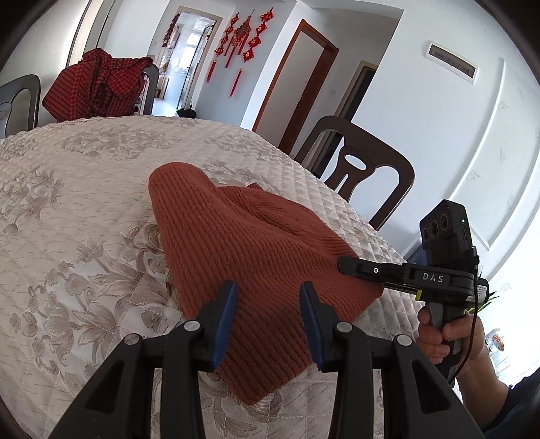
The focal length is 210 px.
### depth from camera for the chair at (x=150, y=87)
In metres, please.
0.548 m

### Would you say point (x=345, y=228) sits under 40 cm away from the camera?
Yes

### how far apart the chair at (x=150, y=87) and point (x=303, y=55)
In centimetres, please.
231.9 cm

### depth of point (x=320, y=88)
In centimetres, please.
227.2 cm

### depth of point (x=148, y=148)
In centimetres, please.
29.6 cm

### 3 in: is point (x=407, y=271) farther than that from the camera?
Yes

